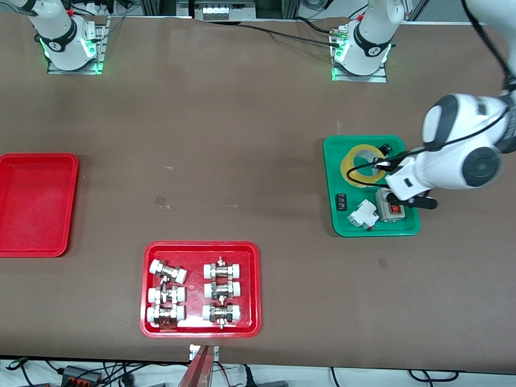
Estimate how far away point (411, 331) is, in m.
0.986
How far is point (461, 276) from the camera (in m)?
1.033
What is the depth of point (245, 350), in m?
0.967
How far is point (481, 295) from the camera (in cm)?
101.4
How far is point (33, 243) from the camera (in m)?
1.065
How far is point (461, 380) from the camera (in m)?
0.947
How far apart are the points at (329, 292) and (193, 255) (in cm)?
41.0
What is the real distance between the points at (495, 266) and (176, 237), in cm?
95.4
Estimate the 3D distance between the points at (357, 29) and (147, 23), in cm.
75.6
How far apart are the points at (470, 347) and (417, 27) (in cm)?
112.3
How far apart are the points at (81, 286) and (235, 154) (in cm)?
62.7
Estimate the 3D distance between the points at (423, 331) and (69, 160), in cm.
117.5
